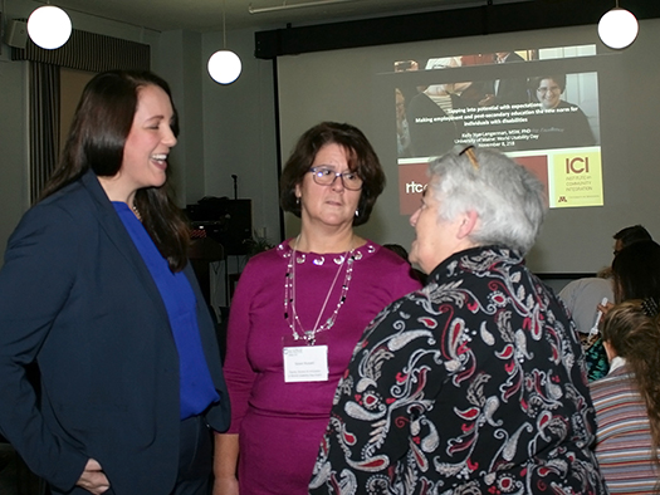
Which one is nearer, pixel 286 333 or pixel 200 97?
pixel 286 333

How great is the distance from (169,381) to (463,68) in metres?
7.42

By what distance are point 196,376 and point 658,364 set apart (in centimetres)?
120

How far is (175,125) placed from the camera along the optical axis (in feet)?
6.26

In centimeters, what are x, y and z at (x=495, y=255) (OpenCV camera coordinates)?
(29, 1, 136)

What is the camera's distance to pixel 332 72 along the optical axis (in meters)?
9.03

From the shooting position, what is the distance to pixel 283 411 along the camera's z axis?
2.03 metres

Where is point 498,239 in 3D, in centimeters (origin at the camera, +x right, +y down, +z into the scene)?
(30, -1, 140)

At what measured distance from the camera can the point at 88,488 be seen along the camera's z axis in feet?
5.24

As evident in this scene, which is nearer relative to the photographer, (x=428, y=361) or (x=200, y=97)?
(x=428, y=361)

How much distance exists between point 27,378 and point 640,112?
753cm

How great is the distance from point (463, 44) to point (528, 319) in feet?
25.0

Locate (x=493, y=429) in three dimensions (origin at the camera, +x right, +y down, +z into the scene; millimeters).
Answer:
(264, 293, 1258)

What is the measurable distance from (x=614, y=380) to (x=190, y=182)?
8.11 m

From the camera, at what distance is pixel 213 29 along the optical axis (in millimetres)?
9776

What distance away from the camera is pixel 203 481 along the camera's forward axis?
1.88 meters

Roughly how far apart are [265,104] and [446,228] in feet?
27.7

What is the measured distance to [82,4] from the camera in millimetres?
8204

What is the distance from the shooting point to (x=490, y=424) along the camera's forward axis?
1.26 meters

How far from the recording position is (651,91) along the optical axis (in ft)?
25.7

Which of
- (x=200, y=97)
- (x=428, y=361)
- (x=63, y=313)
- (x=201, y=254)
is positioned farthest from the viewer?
(x=200, y=97)

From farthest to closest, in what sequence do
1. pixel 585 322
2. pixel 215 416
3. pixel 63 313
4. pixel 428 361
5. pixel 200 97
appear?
pixel 200 97
pixel 585 322
pixel 215 416
pixel 63 313
pixel 428 361

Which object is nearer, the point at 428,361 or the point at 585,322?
the point at 428,361
